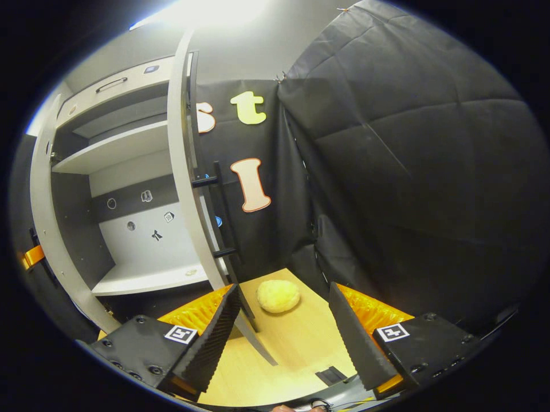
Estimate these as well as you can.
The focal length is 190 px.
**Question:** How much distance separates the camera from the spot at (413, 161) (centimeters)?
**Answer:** 37.9 cm.

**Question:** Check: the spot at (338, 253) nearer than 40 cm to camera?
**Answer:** No.

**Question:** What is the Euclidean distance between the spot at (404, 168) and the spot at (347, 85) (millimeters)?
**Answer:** 390 mm.

